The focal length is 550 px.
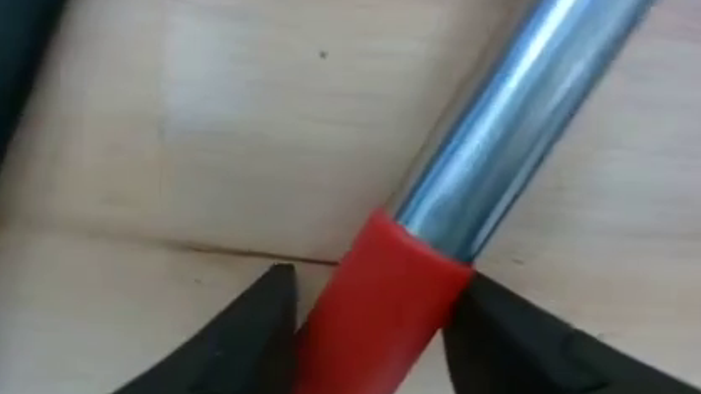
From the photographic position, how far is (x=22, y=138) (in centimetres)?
8.2

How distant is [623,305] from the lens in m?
0.11

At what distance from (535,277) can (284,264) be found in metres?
0.05

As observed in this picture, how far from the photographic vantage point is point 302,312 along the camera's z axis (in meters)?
0.10

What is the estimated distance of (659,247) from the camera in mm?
108

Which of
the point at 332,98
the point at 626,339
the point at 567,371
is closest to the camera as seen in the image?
the point at 567,371

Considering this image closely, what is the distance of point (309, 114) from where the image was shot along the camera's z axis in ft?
0.29

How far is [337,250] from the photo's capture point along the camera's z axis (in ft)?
0.32

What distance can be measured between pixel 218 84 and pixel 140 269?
3.4 cm

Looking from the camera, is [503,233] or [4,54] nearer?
[4,54]

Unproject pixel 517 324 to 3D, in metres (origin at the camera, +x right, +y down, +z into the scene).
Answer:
(0.024, 0.018, 0.079)

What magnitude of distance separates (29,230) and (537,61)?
8.2 cm

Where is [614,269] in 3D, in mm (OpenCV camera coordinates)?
(51, 14, 108)

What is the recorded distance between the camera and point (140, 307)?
9.4 cm

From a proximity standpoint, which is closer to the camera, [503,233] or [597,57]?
[597,57]

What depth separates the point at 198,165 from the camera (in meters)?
0.09

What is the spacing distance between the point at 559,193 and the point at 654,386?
44mm

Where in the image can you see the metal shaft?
(549, 67)
